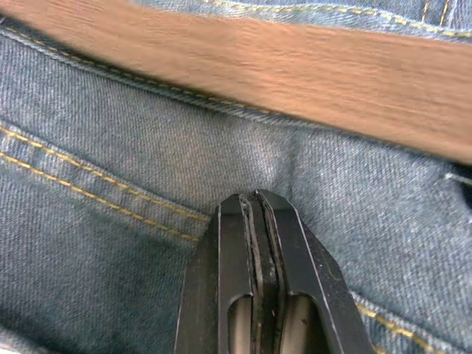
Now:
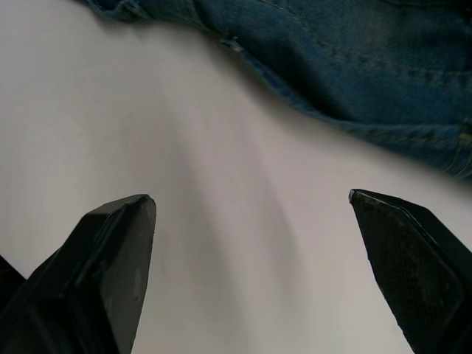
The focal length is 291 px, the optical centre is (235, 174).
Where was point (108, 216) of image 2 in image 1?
on the gripper
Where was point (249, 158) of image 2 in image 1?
out of view
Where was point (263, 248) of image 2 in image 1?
out of view
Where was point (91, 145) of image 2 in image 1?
out of view
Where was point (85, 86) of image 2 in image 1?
out of view
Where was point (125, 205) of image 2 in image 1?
on the gripper
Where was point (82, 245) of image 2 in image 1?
on the gripper
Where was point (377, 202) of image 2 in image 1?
on the gripper
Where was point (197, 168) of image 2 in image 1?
out of view
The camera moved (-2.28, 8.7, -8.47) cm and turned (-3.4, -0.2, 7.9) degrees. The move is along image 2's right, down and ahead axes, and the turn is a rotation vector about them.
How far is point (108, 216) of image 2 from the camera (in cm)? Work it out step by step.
Same point in image 1: it moves with the camera, so can't triangulate
Depth by eye ≈ 7.1 cm
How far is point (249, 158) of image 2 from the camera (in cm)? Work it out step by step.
Same point in image 1: out of view, so can't triangulate
Depth by eye ≈ 18.5 cm
